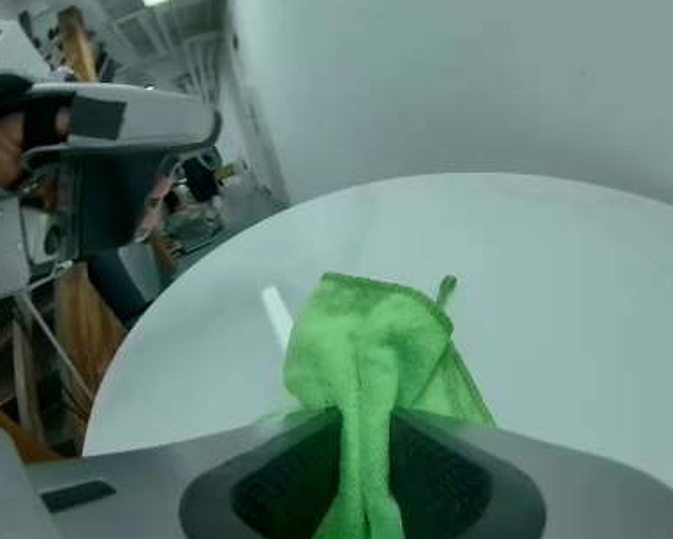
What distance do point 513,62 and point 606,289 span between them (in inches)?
16.04

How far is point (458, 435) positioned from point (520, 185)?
1.154 feet

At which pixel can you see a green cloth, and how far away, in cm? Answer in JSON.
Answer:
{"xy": [367, 384], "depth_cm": 10.7}

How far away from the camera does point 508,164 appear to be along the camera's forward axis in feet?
1.37

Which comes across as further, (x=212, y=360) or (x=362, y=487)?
(x=212, y=360)

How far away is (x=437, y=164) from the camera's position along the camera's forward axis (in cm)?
59.6

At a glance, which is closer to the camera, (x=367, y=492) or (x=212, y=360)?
(x=367, y=492)

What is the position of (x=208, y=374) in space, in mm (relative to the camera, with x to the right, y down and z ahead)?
(-108, 85, 205)

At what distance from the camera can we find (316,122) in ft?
3.79

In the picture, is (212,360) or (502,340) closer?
(502,340)

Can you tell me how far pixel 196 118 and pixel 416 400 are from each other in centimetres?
18.7

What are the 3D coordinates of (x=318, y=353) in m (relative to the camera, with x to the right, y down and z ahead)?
(-0.009, 0.039, 0.121)

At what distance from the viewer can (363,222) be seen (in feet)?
1.06

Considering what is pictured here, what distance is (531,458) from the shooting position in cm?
5.1

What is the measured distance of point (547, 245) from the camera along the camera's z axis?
199mm

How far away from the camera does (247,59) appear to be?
72.33 inches

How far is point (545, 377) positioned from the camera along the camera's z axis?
11.7cm

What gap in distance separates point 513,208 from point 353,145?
2.611 feet
